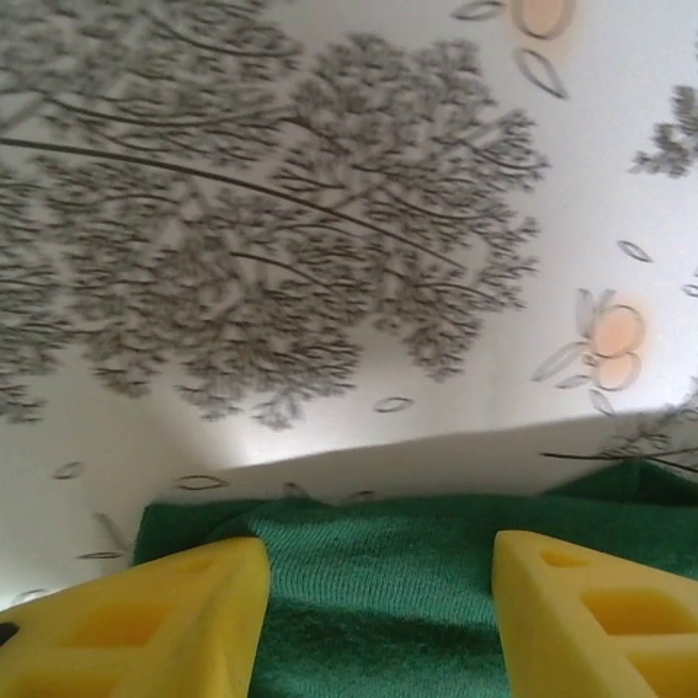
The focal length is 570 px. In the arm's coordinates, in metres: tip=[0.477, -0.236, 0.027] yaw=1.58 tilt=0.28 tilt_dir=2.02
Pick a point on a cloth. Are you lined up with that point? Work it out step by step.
Cloth: pixel (381, 610)
Spot straight below the gripper: (376, 557)
Offset right in the image ≈ 0.000 m
Offset up in the image ≈ -0.009 m
Image right, in the arm's axes = (cos(yaw), sin(yaw)) = (cos(1.58), sin(1.58)) = (-0.009, 1.000)
Image up, in the arm's axes = (-sin(yaw), cos(yaw)) = (-1.000, -0.009)
Move = offset right × image right + offset up × image up = 0.000 × (-0.009, 1.000) + (-0.009) × (-1.000, -0.009) = (0.009, 0.000) m
Goal = tip + move = (0.477, -0.236) + (0.009, 0.000) = (0.486, -0.236) m
Length of the move = √(0.009² + 0.000²) = 0.009 m
Lined up (within 0.02 m)? 0.009 < 0.02, so yes
